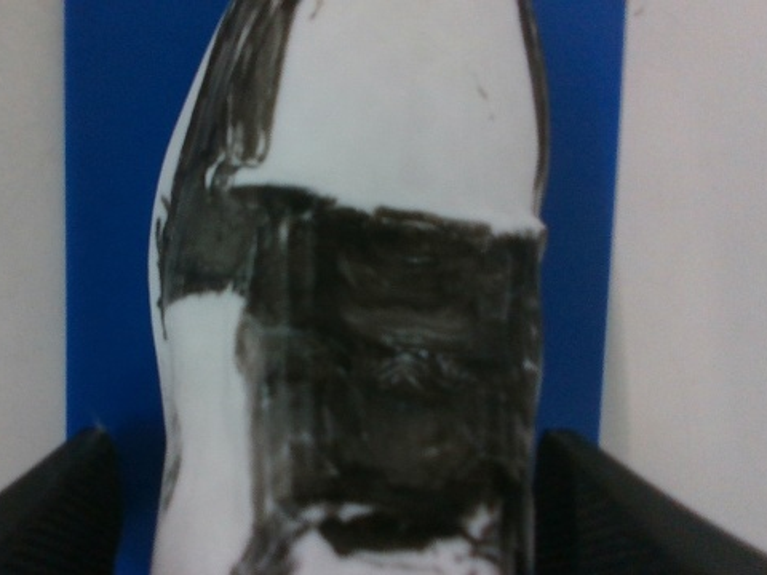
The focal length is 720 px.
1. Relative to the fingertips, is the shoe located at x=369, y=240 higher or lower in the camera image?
higher
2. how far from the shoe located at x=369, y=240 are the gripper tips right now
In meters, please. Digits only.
0.049
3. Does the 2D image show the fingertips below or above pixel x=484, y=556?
above
